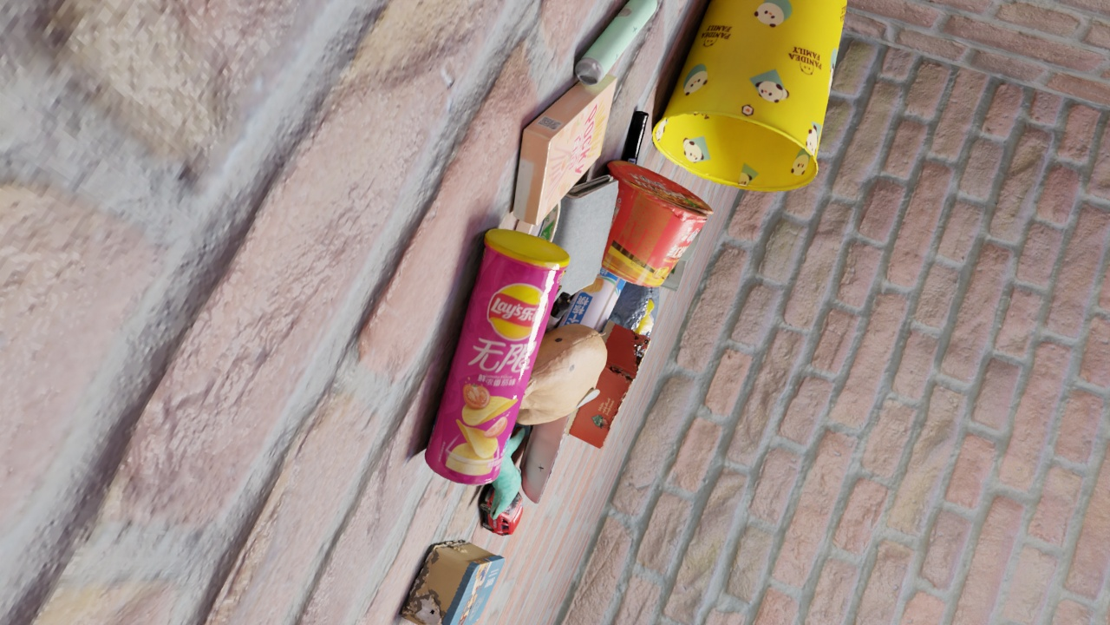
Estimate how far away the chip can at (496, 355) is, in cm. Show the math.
Opposite edges: (530, 234), (462, 483)
Real span across the line of sight ≈ 21.7 cm
Span in the image = sqrt((530 - 462)^2 + (483 - 234)^2) = 258 px
Focal length ≈ 800 px
Depth = focal length * real span / span in the image = 800 * 21.7 / 258 = 67.3 cm
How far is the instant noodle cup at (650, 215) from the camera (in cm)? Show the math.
Opposite edges: (646, 168), (646, 287)
Real span across the line of sight ≈ 14.2 cm
Span in the image = 287 - 168 = 119 px
Depth = focal length * real span / span in the image = 800 * 14.2 / 119 = 95.5 cm
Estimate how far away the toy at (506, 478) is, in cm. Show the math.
Opposite edges: (525, 427), (492, 518)
Real span across the line of sight ≈ 11.5 cm
Span in the image = sqrt((525 - 492)^2 + (518 - 427)^2) = 97 px
Depth = focal length * real span / span in the image = 800 * 11.5 / 97 = 94.8 cm
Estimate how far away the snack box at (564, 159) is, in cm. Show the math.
Opposite edges: (617, 81), (514, 196)
Real span across the line of sight ≈ 13.8 cm
Span in the image = sqrt((617 - 514)^2 + (196 - 81)^2) = 154 px
Depth = focal length * real span / span in the image = 800 * 13.8 / 154 = 71.7 cm
